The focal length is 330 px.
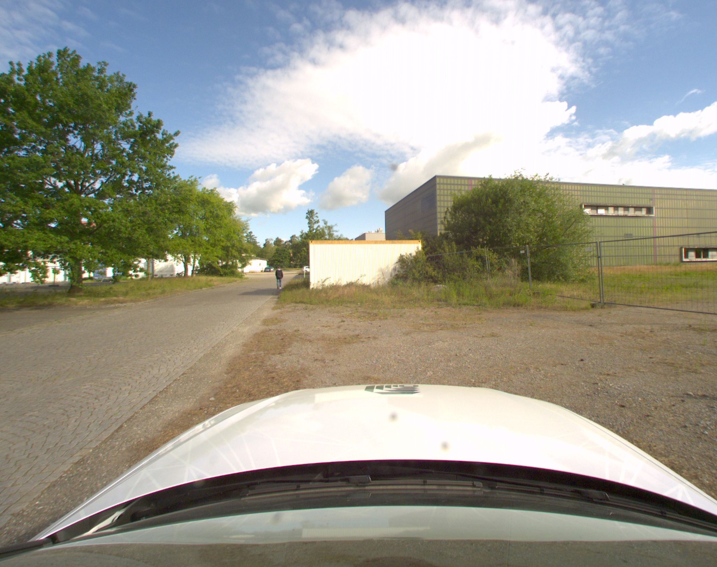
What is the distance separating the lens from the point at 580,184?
1382 inches

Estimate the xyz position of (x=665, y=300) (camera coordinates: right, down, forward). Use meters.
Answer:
(9.68, 0.55, 9.57)

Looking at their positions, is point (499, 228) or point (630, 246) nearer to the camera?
point (499, 228)

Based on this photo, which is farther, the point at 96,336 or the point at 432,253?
the point at 432,253

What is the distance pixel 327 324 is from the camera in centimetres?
842

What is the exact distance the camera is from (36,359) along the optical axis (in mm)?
6278

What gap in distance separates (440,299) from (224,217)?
28681 millimetres

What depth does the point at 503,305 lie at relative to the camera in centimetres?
1051

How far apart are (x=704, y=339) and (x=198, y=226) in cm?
3493

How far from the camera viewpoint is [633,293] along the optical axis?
37.8 feet

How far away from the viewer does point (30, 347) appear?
7.38 meters

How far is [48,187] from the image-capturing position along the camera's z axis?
15.9 metres

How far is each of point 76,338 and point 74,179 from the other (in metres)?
10.5

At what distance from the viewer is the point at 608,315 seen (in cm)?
780

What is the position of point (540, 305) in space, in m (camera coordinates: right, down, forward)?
(5.89, 0.68, 10.16)

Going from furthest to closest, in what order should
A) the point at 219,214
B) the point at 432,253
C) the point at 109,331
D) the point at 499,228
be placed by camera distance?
the point at 219,214 → the point at 432,253 → the point at 499,228 → the point at 109,331

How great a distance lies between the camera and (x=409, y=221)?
42364mm

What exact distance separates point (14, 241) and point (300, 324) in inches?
479

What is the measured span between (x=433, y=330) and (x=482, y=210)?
13690 mm

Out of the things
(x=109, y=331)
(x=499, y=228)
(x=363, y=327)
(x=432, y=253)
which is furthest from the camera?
(x=432, y=253)

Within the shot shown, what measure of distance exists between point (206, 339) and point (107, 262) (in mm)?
12324

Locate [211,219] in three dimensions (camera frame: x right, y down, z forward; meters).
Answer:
(-14.31, -6.38, 33.66)

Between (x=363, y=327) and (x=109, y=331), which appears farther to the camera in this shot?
(x=109, y=331)
